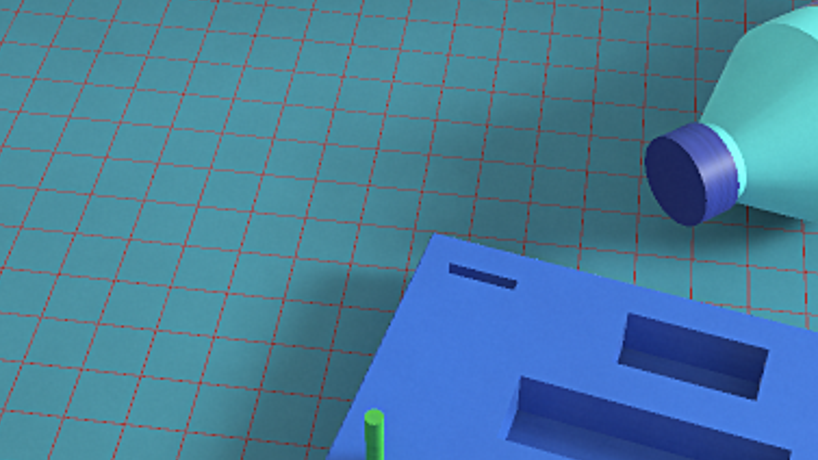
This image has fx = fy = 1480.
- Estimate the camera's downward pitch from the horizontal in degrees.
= 46
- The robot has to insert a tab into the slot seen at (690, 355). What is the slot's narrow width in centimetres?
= 2
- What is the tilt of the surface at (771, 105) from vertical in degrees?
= 55
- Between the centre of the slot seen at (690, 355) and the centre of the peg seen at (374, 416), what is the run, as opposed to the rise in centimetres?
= 10
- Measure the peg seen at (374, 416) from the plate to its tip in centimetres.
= 2
